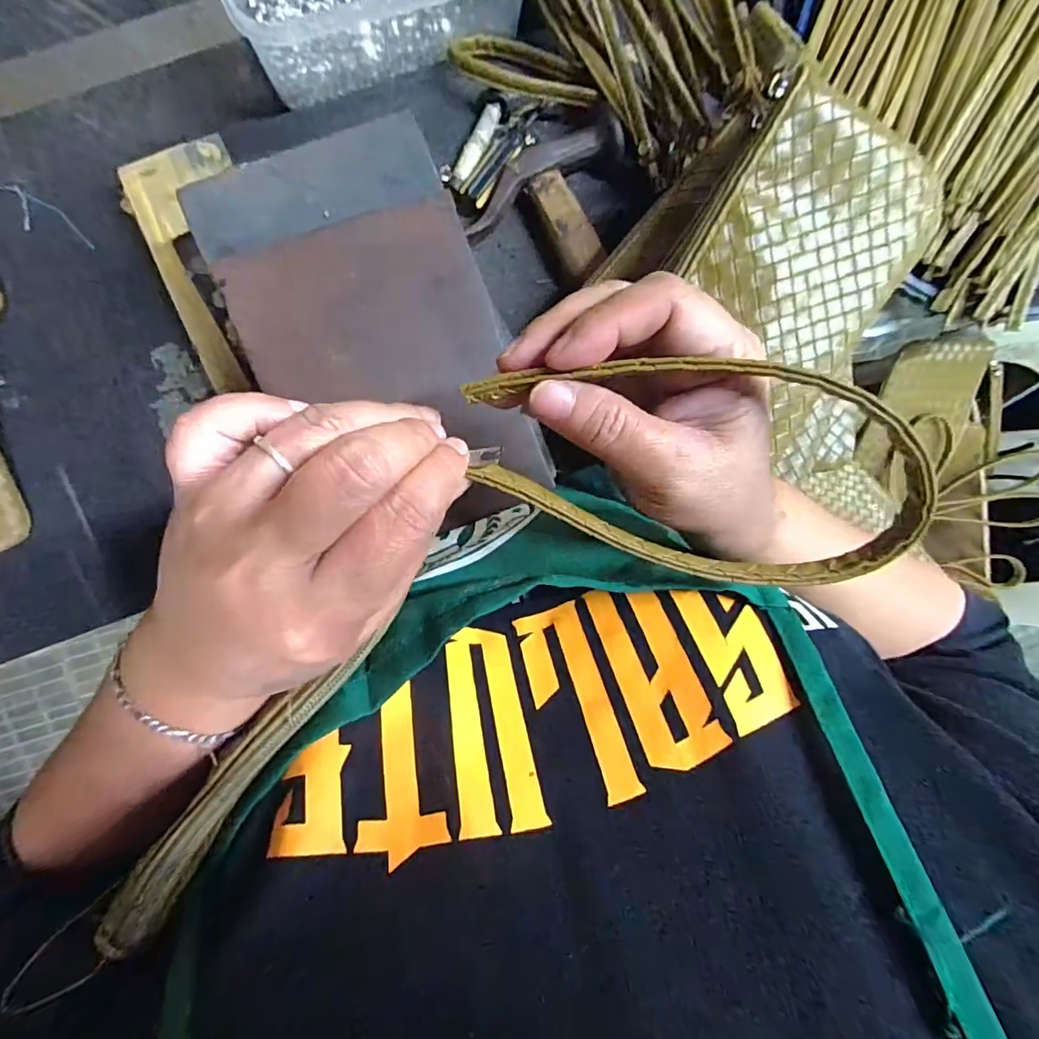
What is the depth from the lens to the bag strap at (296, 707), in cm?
16.5
